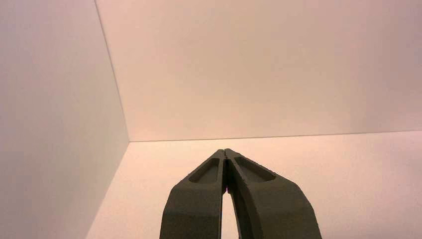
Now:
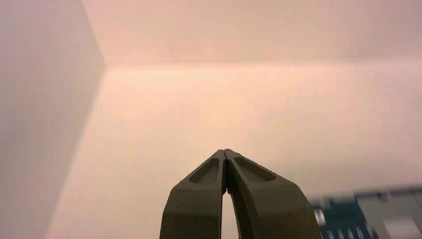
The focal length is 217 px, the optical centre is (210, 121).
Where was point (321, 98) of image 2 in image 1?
[324, 168]
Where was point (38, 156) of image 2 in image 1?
[66, 218]
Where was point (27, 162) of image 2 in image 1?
[57, 223]
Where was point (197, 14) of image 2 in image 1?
[209, 98]
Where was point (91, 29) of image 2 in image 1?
[123, 111]
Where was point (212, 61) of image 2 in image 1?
[222, 136]
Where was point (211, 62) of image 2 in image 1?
[221, 137]
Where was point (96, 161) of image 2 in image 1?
[113, 227]
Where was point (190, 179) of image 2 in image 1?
on the gripper
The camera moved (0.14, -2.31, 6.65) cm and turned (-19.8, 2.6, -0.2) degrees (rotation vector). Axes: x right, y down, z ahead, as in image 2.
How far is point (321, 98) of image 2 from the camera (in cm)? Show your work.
Same point in image 1: (324, 168)
Lens distortion: small
Corrected for the turn = (324, 168) rotated by (19.8, -2.6, 0.2) degrees = (310, 92)
Disparity in x = 310 − 321 = -11 px
Pixels from centre = 310 − 210 = 100 px
Depth = (focal length × move right − pixels from centre × move ahead) ÷ disparity = (217 × 0.14 − 100 × 6.65) ÷ (-11) = (30.38 − 665) ÷ (-11) = -634.62 ÷ (-11) = 57.7 cm
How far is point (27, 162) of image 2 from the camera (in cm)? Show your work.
Same point in image 1: (57, 223)
Lens distortion: small
Corrected for the turn = (57, 223) rotated by (19.8, -2.6, 0.2) degrees = (57, 143)
Disparity in x = 57 − 27 = 30 px
Pixels from centre = 57 − 210 = -153 px
Depth = (focal length × move right − pixels from centre × move ahead) ÷ disparity = (217 × 0.14 − (-153) × 6.65) ÷ 30 = (30.38 − (-1017.45)) ÷ 30 = 1047.83 ÷ 30 = 34.9 cm
